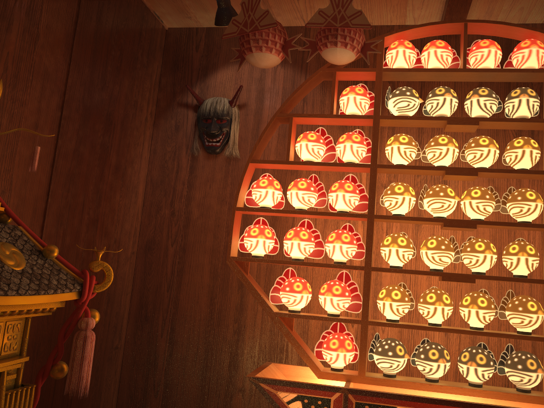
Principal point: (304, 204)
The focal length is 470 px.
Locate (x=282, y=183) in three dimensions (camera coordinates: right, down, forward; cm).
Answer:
(-13, -12, 273)

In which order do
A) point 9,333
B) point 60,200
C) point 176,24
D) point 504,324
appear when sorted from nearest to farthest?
point 9,333, point 60,200, point 504,324, point 176,24

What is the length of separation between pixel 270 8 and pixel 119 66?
35.7 inches

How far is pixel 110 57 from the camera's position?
8.00 feet

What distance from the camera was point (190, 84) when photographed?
293 cm

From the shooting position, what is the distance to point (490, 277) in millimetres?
1878

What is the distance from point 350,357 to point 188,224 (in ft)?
4.34

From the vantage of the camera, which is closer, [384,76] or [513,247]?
[513,247]

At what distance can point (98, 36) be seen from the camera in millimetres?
2329

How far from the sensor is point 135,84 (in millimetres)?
2694

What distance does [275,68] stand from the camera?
2858 millimetres

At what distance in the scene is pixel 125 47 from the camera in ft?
8.43

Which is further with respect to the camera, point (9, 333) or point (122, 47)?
point (122, 47)

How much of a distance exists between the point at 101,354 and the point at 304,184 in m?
1.47

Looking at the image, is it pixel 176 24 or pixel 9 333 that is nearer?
pixel 9 333

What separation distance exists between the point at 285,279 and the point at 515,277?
3.13ft

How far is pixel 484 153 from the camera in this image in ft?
6.41

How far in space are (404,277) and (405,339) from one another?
12.8 inches

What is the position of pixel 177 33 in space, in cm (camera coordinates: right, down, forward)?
(-81, -109, 301)

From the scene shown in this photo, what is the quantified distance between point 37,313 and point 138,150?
5.20ft

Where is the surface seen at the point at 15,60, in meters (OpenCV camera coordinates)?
(-1.13, -0.56, 1.83)

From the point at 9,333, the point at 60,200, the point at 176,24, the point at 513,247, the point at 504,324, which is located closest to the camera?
the point at 9,333

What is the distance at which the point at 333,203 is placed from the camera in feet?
6.72
